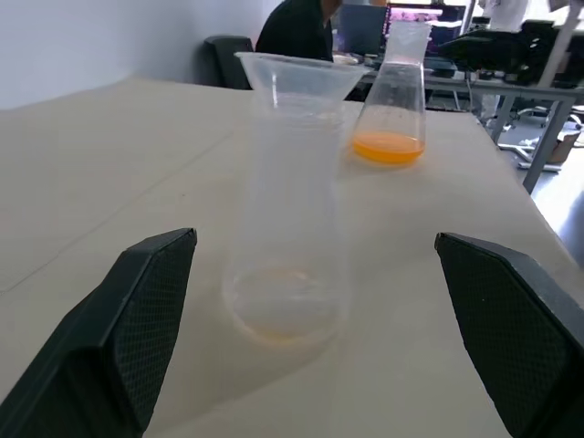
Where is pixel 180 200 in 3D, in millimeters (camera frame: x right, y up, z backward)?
(-114, 21, -369)

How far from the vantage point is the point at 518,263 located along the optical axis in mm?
72

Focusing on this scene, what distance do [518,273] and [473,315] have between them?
16 millimetres

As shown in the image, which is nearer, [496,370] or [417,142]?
[496,370]

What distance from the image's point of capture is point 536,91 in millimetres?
1238

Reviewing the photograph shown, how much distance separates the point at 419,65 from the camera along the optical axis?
416 mm

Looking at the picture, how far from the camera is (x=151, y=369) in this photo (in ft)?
0.23

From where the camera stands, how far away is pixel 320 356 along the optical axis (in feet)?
0.67

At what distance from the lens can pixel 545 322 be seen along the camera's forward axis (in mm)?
61

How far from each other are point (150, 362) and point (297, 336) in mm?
156

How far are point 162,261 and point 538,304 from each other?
7.3 cm

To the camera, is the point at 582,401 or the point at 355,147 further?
the point at 355,147

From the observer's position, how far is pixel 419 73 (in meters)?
0.42

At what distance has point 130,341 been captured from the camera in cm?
6.2

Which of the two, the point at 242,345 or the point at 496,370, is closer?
the point at 496,370

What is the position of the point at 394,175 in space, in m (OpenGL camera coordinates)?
(0.124, 0.054, -0.434)

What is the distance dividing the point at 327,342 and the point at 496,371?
0.15 m
